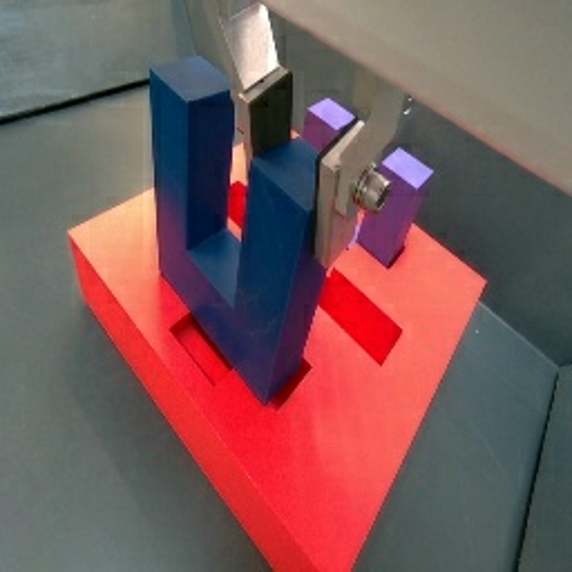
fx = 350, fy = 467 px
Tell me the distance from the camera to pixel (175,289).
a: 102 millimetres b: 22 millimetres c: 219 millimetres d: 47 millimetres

c

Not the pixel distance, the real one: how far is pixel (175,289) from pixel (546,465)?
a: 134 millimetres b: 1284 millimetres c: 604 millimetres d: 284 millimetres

d

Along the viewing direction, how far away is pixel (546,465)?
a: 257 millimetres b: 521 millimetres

a

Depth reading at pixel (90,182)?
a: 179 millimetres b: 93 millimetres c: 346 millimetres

c

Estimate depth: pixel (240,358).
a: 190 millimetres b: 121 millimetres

a

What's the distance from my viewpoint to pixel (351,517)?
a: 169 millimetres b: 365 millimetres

a

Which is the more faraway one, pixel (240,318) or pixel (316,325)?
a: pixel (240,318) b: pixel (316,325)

b

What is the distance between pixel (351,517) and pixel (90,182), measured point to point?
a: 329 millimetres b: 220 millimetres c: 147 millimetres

a

